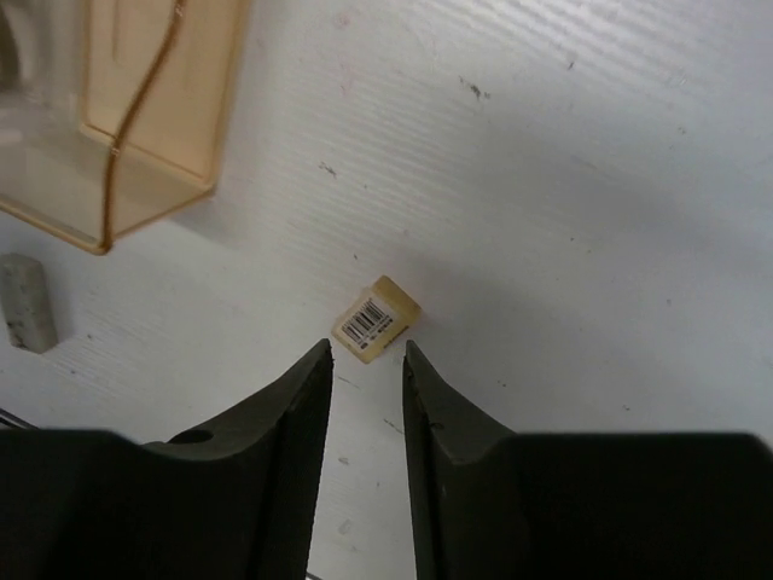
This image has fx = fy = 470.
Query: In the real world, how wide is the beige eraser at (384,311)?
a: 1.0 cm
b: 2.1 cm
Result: b: 2.1 cm
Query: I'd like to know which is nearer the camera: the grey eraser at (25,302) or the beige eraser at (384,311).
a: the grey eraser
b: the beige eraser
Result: b: the beige eraser
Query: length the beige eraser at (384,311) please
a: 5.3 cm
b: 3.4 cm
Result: b: 3.4 cm
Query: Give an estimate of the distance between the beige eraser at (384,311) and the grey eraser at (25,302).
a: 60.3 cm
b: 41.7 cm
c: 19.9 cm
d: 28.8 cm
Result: c: 19.9 cm
